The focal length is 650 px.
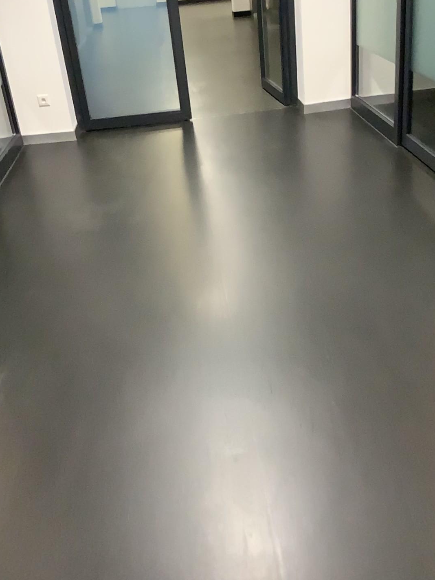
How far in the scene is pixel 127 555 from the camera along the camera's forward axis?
5.59ft

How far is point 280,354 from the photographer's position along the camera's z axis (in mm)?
2386

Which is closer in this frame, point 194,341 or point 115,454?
point 115,454

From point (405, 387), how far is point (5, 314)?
171 cm

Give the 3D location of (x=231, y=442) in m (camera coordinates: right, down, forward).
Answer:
(0.04, 0.46, 2.01)

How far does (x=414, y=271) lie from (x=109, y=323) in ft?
4.34

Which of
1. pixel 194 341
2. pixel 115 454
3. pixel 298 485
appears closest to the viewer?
pixel 298 485

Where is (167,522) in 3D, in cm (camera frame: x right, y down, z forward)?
(-13, 61, 178)

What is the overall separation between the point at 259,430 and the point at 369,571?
22.2 inches

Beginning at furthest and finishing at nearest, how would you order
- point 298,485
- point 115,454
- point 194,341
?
point 194,341 → point 115,454 → point 298,485

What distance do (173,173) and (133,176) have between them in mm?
267

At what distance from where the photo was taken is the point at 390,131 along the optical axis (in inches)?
172

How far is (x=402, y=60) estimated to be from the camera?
405 centimetres

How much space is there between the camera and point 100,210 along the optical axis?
12.5 ft

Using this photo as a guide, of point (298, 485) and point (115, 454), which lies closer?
point (298, 485)

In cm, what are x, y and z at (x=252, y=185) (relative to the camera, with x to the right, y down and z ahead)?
(22, -63, 390)

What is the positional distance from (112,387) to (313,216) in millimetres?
1578

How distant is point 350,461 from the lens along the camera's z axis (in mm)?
1894

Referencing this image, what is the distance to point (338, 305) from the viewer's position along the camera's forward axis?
2.63 m

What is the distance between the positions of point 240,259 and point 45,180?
6.40ft

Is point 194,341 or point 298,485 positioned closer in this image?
point 298,485

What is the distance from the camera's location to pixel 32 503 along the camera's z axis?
188 centimetres

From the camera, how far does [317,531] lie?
170 cm
